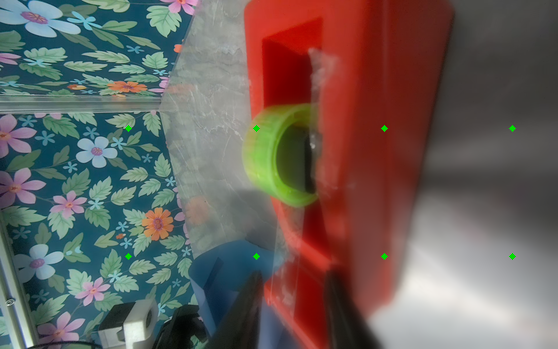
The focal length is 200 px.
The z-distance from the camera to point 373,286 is 3.8 inches.
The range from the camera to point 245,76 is 8.3 inches.
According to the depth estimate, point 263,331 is 6.5 inches from the camera.
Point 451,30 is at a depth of 3.3 inches.
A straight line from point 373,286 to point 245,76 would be 8.2 inches long.
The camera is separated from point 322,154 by 2.4 inches.
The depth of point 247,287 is 3.0 inches.
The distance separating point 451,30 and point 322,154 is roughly 3.2 inches.
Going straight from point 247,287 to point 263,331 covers 4.9 inches.
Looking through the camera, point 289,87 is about 3.4 inches away.
